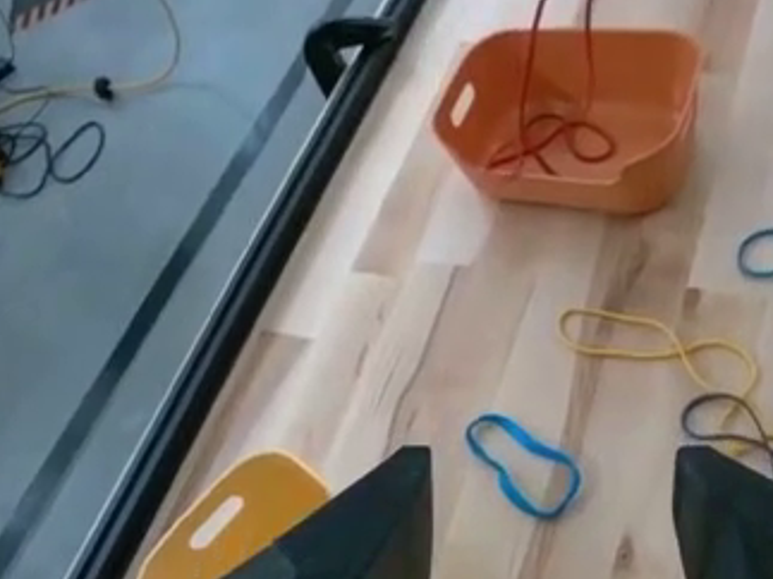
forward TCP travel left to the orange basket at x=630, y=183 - 34.4 cm
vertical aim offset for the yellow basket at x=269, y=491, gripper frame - 15.5 cm down
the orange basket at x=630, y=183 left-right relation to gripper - right
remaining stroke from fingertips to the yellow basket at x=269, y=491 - 25.5 cm
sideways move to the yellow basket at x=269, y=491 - 12.4 cm left
